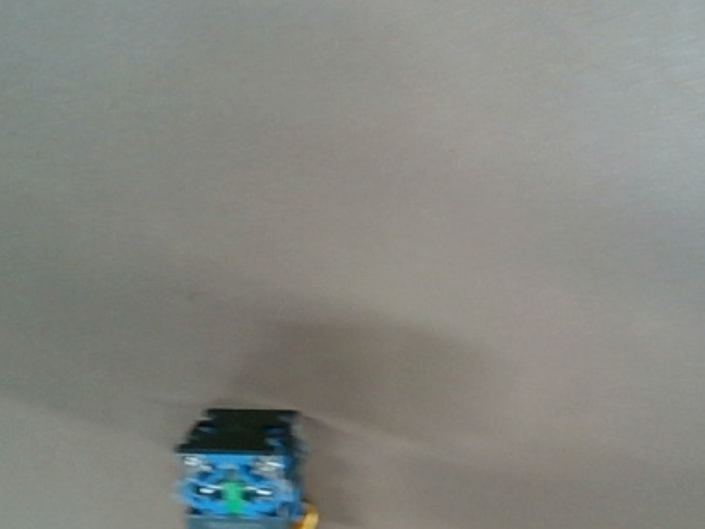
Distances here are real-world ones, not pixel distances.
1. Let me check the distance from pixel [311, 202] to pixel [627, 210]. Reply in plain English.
The distance from pixel [311, 202] to pixel [627, 210] is 9.3 centimetres.
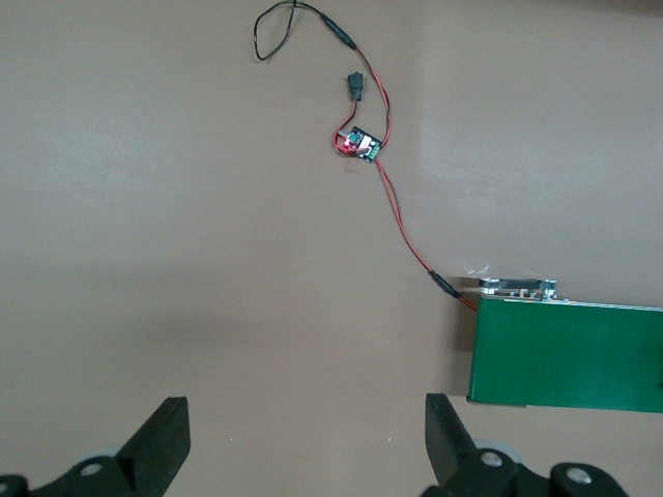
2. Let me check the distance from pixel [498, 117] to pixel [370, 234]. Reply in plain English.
The distance from pixel [498, 117] to pixel [370, 234] is 25.7 centimetres.
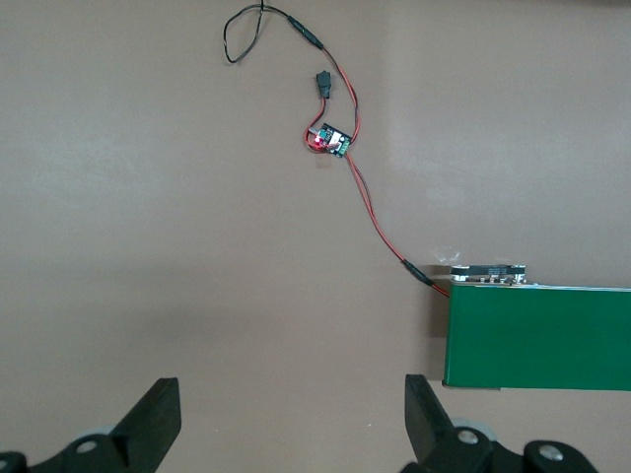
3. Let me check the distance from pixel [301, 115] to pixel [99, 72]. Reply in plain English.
The distance from pixel [301, 115] to pixel [99, 72] is 30.9 centimetres.
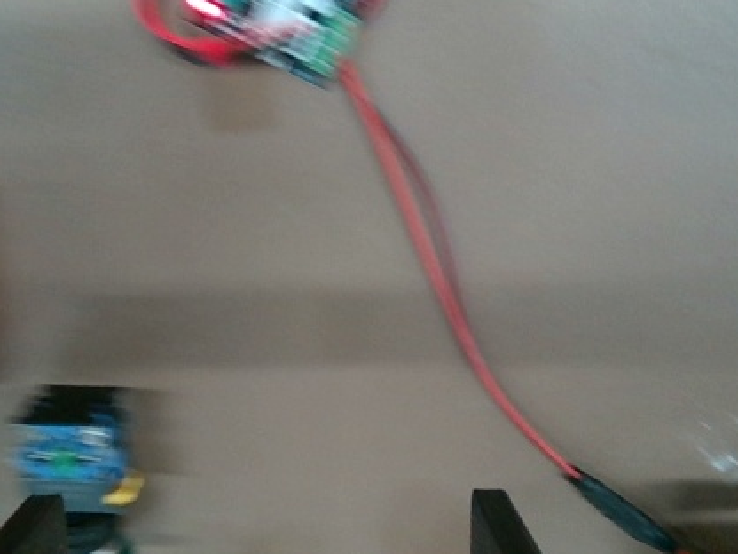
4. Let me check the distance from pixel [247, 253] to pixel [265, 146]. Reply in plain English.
The distance from pixel [247, 253] to pixel [265, 146] is 4.0 centimetres.
